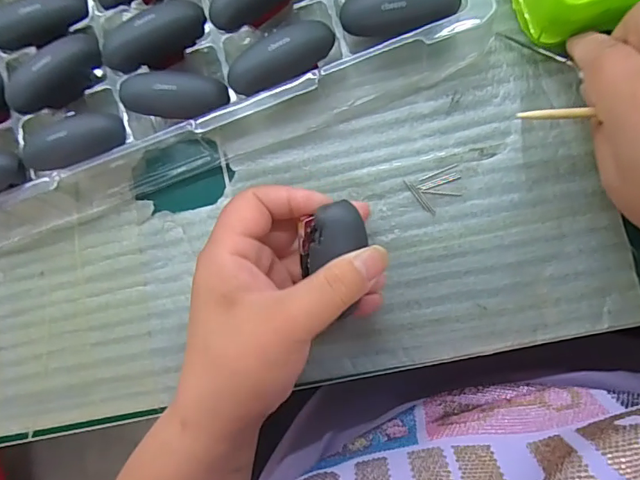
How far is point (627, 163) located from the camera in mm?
214

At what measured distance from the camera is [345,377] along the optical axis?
288 millimetres

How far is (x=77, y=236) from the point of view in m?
0.319

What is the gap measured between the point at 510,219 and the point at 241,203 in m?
0.159

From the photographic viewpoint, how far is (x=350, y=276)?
0.217 meters

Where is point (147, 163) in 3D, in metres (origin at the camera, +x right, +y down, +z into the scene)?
(-0.120, -0.053, 0.319)

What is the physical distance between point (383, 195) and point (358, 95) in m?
0.066

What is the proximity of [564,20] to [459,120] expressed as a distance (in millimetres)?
75

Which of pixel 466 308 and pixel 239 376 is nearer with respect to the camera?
pixel 239 376

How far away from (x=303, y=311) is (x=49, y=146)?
19.4 centimetres

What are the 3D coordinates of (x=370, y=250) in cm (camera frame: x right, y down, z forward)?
(2.5, 0.5, 22.5)

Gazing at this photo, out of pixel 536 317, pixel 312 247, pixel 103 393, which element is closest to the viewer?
pixel 312 247

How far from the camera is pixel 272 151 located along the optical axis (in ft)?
0.983

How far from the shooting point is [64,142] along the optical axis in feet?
0.916

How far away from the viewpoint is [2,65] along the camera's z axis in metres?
0.300

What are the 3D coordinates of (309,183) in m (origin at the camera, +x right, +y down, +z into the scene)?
(-0.007, -0.036, 0.295)

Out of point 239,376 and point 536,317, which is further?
point 536,317

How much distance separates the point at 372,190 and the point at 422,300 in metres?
0.075

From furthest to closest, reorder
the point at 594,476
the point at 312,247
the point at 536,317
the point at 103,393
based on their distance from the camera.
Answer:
the point at 103,393 > the point at 536,317 > the point at 312,247 > the point at 594,476

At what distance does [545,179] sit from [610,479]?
0.164 m

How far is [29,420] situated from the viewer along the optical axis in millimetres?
319

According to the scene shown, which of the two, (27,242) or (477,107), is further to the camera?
(27,242)

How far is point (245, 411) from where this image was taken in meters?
0.216
